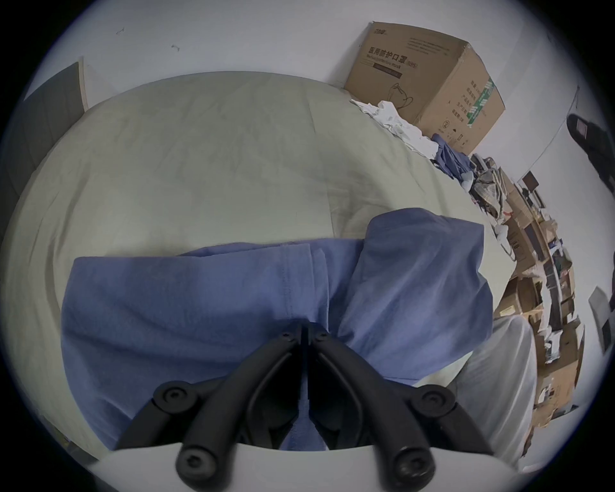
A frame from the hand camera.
closer to camera (pixel 163,202 vs pixel 200,267): Pixel 200,267
camera depth of pixel 285,227: 17.4cm
pixel 424,177 → pixel 420,280 length: 35.3cm
pixel 424,177 depth beyond pixel 420,280: 23.2cm
estimated depth of pixel 269,272: 13.3cm
range to pixel 193,144: 19.9cm
